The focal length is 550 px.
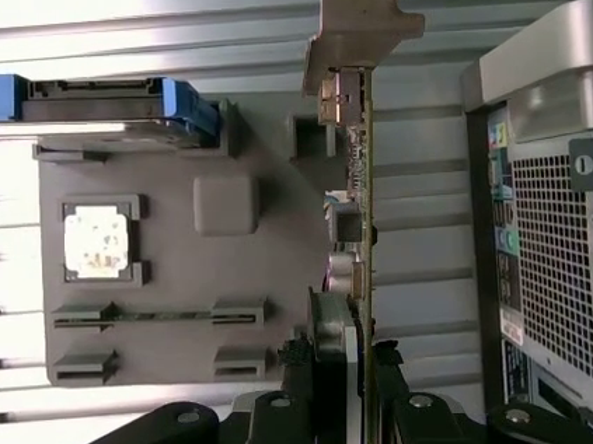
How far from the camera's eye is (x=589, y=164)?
0.806 ft

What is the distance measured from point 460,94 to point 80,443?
0.38 m

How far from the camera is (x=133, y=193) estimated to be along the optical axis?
0.40 m

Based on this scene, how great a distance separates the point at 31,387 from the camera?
41.6cm

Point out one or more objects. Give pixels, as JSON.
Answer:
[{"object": "silvery bracket", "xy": [362, 18]}]

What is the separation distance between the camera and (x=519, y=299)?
1.157 ft

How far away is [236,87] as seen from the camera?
1.302 ft

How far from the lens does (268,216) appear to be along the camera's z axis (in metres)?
0.40

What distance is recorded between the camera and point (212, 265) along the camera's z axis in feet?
1.31

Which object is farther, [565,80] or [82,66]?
[82,66]

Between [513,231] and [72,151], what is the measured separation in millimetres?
287

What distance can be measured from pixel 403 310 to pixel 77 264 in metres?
0.23

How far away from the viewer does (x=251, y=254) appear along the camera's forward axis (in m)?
0.40

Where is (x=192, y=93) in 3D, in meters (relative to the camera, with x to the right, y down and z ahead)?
(-0.047, -0.059, 0.249)

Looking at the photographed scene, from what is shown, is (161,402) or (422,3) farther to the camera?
(161,402)

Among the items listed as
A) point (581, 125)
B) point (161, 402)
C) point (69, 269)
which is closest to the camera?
point (581, 125)

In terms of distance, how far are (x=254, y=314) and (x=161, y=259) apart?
0.262 feet

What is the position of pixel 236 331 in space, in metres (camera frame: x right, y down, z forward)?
(-0.043, 0.078, 0.402)
